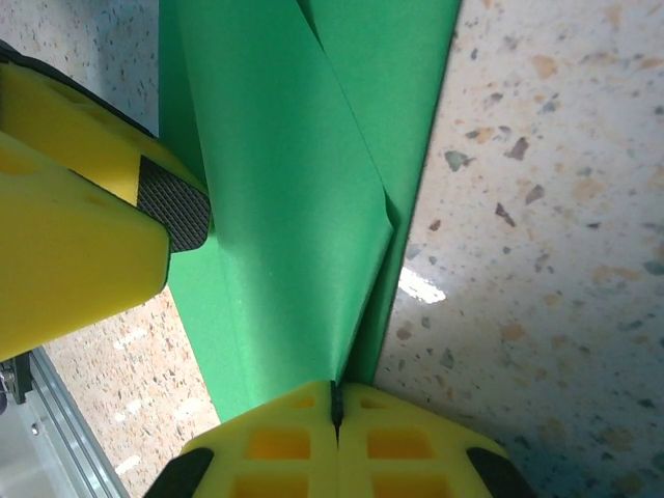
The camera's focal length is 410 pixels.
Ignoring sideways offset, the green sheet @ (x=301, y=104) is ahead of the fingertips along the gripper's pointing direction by 1.9 cm.
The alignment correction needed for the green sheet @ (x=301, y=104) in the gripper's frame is 0.8 cm to the left and 6.3 cm up.
